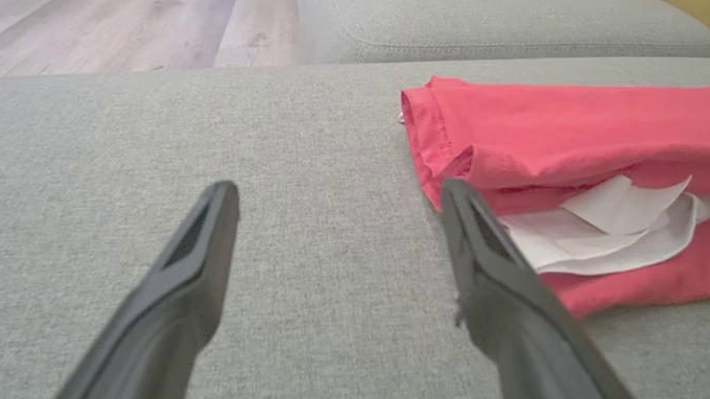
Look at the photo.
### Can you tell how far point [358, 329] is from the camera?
0.202 m

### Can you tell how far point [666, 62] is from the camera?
0.471 m

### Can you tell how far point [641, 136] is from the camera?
0.232 m

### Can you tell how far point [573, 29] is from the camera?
0.638 m

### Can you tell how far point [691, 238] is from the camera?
0.225 m

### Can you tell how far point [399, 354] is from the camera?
0.194 m

